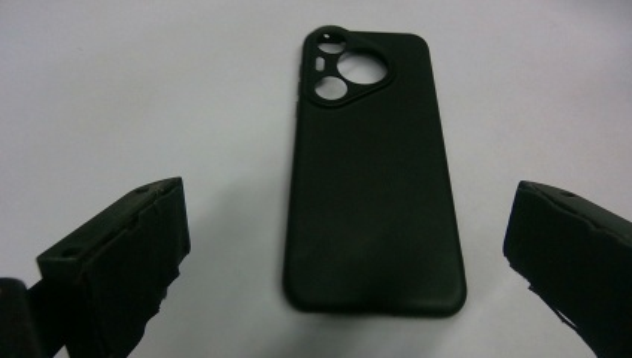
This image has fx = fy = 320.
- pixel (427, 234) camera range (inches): 5.6
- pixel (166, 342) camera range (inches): 5.1
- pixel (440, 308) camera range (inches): 5.1
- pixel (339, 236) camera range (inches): 5.5
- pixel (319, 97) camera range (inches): 6.9
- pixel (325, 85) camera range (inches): 7.3
